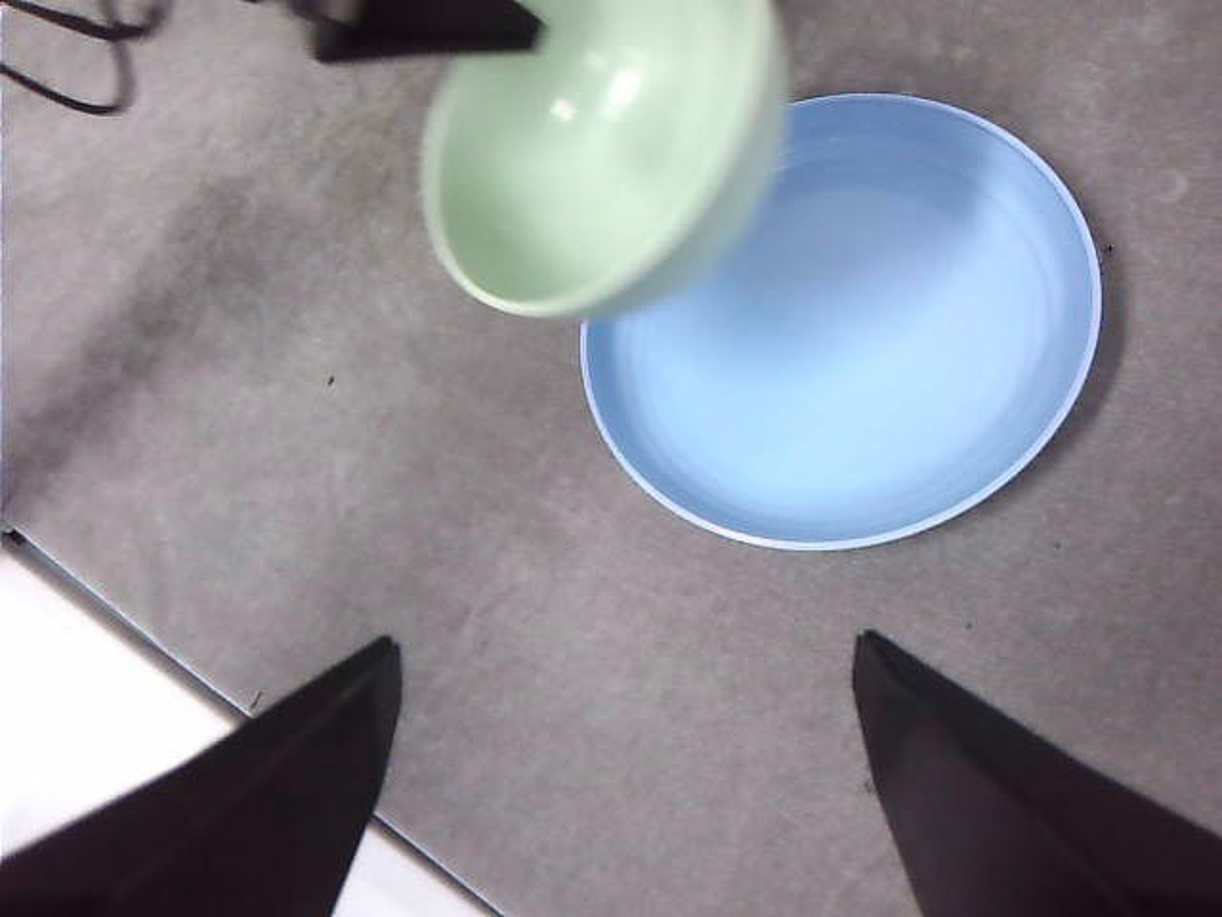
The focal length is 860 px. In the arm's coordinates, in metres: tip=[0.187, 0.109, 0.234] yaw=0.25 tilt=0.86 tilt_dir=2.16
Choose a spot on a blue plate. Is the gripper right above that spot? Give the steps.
Blue plate: at (875, 362)
Going straight down, the gripper lands at: (839, 778)
Offset right in the picture ≈ 0.031 m
Offset up in the picture ≈ 0.156 m
Picture right, in the arm's axes = (cos(yaw), sin(yaw)) = (cos(0.25), sin(0.25)) = (0.969, 0.247)
Picture up, in the arm's axes = (-sin(yaw), cos(yaw)) = (-0.247, 0.969)
Move = offset right · picture right + offset up · picture up = 0.031 · (0.969, 0.247) + 0.156 · (-0.247, 0.969) = (-0.008, 0.159) m
Target = tip + move = (0.187, 0.109) + (-0.008, 0.159) = (0.179, 0.268) m
Distance to move = √((-0.008)² + 0.159²) = 0.159 m
Lined up (within 0.02 m)? 0.159 ≥ 0.02, so no
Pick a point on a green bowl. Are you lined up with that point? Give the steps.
Green bowl: at (600, 163)
Going straight down, the gripper lands at: (839, 778)
Offset right in the picture ≈ -0.055 m
Offset up in the picture ≈ 0.211 m
Picture right, in the arm's axes = (cos(yaw), sin(yaw)) = (cos(0.25), sin(0.25)) = (0.969, 0.247)
Picture up, in the arm's axes = (-sin(yaw), cos(yaw)) = (-0.247, 0.969)
Move = offset right · picture right + offset up · picture up = -0.055 · (0.969, 0.247) + 0.211 · (-0.247, 0.969) = (-0.105, 0.191) m
Target = tip + move = (0.187, 0.109) + (-0.105, 0.191) = (0.082, 0.300) m
Distance to move = √((-0.105)² + 0.191²) = 0.218 m
Lined up (within 0.02 m)? 0.218 ≥ 0.02, so no
